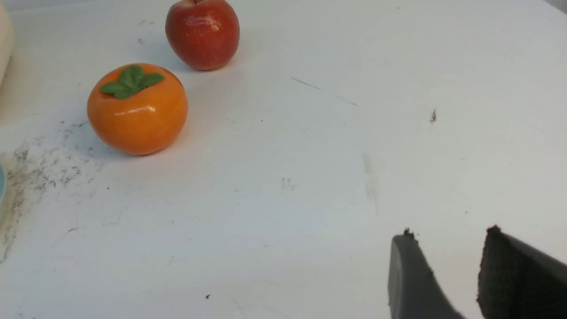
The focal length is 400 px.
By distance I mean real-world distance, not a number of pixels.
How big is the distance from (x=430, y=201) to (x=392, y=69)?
19.5cm

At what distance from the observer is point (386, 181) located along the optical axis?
1.031 feet

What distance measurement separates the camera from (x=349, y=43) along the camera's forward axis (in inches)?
19.48

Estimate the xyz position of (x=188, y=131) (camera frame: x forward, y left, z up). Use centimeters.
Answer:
(38.7, 9.9, 3.4)

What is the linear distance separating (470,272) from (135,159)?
285 millimetres

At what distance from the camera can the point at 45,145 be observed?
15.41 inches

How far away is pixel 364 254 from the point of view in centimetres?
26.6

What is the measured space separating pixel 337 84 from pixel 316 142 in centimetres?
9.9

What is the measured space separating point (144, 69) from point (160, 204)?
4.93 inches

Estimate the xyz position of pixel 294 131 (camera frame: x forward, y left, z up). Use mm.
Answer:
(372, -2, 33)

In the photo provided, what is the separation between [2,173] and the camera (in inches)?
13.05

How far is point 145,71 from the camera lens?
1.166 ft

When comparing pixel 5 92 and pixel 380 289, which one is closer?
pixel 380 289

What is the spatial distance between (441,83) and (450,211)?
0.574 feet

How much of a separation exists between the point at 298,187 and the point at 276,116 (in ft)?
0.335

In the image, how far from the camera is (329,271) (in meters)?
0.258

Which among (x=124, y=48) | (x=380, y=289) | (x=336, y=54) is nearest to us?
(x=380, y=289)

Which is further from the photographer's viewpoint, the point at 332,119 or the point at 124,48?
the point at 124,48

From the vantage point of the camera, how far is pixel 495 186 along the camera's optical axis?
0.985ft

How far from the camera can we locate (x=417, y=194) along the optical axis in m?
0.301

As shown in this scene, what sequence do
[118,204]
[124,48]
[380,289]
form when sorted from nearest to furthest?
[380,289] → [118,204] → [124,48]

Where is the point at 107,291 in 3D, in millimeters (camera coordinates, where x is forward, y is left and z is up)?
(262, 120, -81)

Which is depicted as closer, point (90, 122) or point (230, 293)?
point (230, 293)
